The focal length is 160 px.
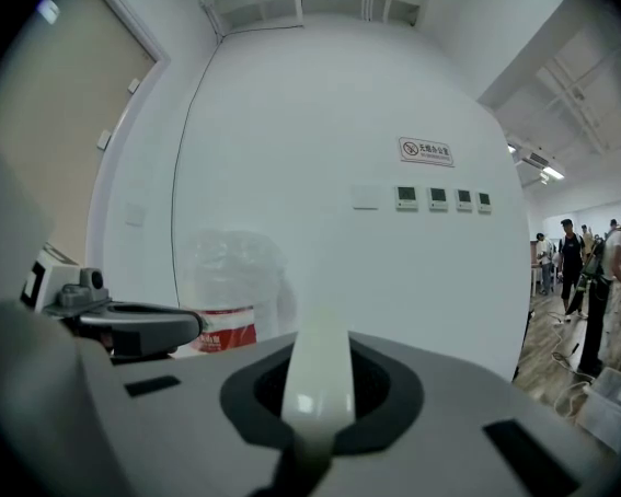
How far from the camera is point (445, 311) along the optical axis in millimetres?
474

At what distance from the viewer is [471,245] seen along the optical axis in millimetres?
476

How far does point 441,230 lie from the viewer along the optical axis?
19.47 inches

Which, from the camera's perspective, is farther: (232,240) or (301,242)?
(301,242)

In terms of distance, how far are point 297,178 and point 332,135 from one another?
0.228 m

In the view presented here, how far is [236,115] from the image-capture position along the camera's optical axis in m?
0.606

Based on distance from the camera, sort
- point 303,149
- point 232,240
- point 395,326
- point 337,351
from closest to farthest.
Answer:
point 337,351 → point 232,240 → point 395,326 → point 303,149

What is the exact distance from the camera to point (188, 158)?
0.614 meters

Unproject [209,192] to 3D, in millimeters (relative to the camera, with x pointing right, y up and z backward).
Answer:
(-400, 221, -588)

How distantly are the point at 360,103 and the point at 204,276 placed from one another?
2.759 ft

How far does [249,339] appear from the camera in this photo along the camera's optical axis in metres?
0.329

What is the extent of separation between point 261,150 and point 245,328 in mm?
608

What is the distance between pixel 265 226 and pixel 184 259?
0.278 m

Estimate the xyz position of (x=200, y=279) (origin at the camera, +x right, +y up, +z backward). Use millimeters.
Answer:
(-229, -64, -312)

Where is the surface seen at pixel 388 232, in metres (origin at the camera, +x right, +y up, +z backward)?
(0.260, 0.054, -0.516)

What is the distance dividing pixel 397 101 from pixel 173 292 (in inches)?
50.35

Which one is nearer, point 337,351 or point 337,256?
point 337,351

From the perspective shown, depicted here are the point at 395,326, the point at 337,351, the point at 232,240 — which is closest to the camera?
the point at 337,351

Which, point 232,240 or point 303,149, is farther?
point 303,149

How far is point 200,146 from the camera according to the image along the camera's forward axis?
61.1cm

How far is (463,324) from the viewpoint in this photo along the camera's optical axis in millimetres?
459

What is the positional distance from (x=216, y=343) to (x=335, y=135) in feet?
2.432

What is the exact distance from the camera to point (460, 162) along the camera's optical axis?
1.621 ft
